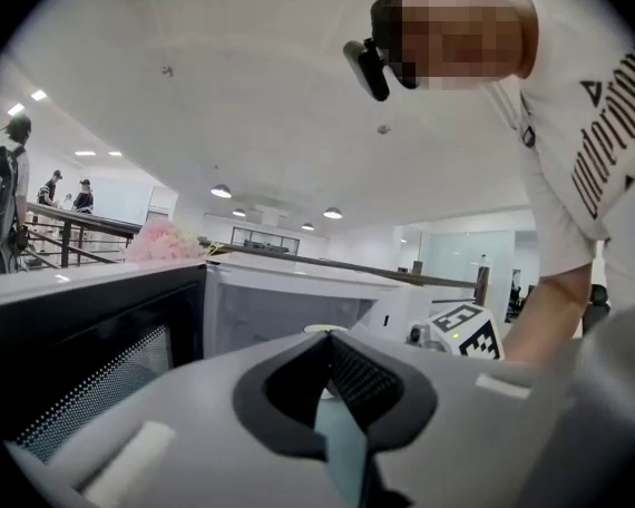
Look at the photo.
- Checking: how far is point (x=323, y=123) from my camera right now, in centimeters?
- The depth is 263.7 cm.
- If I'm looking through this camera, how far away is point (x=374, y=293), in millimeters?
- The depth is 309 mm.
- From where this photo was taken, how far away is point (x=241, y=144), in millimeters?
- Roughly 3450 mm.
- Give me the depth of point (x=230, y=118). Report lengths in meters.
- Roughly 2.659 m.
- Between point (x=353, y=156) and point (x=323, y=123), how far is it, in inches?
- 42.3 in or so.
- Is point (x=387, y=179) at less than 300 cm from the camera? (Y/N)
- N
